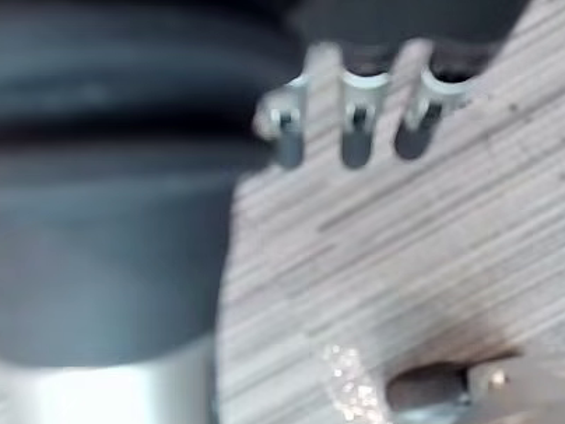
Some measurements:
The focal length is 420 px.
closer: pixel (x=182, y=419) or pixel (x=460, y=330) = Pixel (x=182, y=419).
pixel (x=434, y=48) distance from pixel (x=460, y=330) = 0.475 m.
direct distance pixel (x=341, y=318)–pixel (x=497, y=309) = 0.186 m.
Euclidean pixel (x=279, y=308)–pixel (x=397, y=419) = 0.199 m.
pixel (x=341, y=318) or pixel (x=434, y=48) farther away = Pixel (x=341, y=318).
